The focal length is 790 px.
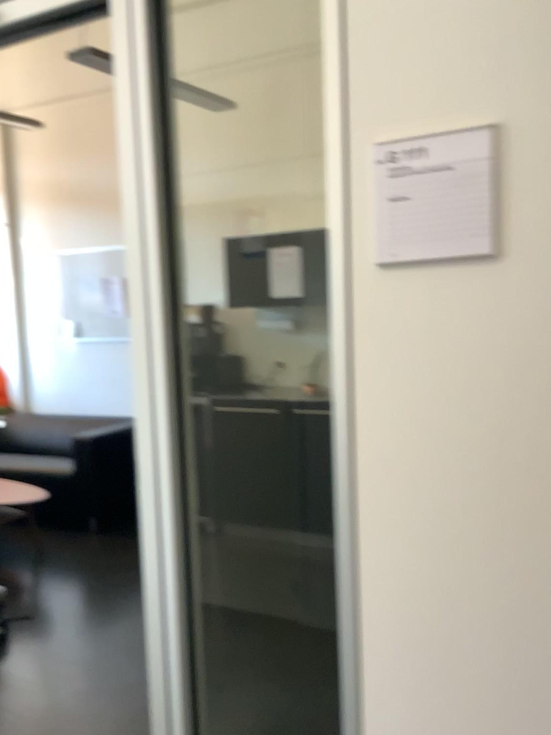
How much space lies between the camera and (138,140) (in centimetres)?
169

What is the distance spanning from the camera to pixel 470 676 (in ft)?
4.64

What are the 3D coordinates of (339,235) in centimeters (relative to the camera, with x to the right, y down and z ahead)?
(12, -24, 145)

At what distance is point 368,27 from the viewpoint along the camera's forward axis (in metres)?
1.41

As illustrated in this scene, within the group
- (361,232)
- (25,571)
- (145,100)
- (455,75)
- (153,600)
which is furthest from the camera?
(25,571)

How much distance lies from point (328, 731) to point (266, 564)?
1700 millimetres

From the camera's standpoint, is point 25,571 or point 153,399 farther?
point 25,571

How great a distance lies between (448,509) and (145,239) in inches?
33.5

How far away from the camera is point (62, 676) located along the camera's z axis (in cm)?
305

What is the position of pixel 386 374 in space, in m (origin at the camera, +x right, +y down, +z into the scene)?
(0.20, 0.01, 1.45)

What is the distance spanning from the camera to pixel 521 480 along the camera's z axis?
1345 mm

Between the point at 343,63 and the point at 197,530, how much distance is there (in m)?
1.01

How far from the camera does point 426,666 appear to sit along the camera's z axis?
1.45 m

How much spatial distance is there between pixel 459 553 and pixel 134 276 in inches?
35.0

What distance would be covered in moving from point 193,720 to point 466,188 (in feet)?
4.25

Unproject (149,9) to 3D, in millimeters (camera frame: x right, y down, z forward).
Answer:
(-258, -732, 1642)

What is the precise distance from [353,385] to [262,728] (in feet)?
5.51

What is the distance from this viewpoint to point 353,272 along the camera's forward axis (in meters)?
1.46

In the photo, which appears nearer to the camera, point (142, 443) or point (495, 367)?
point (495, 367)

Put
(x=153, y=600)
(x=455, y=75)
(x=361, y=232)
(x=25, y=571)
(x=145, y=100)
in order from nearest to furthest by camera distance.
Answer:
1. (x=455, y=75)
2. (x=361, y=232)
3. (x=145, y=100)
4. (x=153, y=600)
5. (x=25, y=571)

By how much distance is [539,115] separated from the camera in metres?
1.29

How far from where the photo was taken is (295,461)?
4.61m

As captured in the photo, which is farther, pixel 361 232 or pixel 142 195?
pixel 142 195
